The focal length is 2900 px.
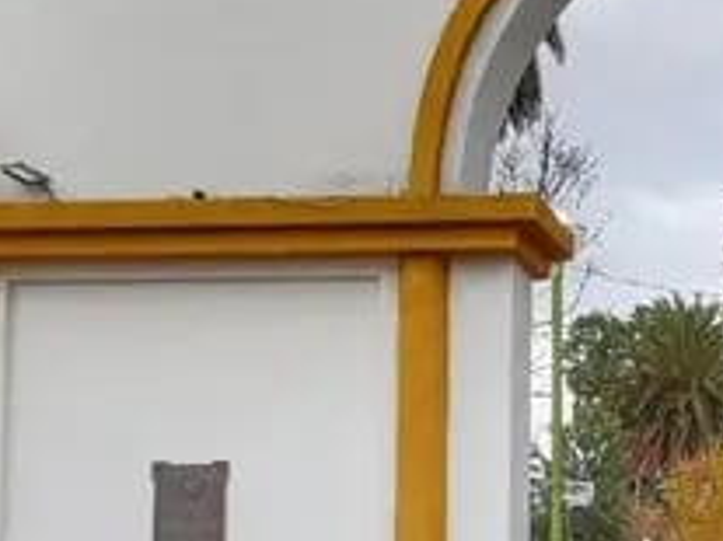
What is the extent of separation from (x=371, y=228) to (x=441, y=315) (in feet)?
1.47

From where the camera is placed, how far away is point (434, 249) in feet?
38.2

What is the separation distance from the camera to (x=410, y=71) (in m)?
11.9

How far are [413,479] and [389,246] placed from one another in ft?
3.10

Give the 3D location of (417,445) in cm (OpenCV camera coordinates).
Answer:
(22, 70, 1157)

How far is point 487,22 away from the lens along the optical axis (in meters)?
11.8

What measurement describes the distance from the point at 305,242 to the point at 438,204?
57cm

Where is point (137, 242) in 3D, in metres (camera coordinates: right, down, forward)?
(-0.91, -0.11, 11.93)

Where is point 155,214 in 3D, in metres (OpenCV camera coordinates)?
(-0.83, -0.23, 11.88)

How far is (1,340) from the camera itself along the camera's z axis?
12164 millimetres

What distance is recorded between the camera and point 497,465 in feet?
38.1

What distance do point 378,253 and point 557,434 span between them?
64.7 ft

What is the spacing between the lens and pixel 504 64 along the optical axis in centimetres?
1200

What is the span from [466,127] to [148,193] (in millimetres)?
1352

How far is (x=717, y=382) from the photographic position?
53.3 meters

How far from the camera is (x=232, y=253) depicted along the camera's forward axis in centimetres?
1188

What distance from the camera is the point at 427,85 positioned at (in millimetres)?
11835
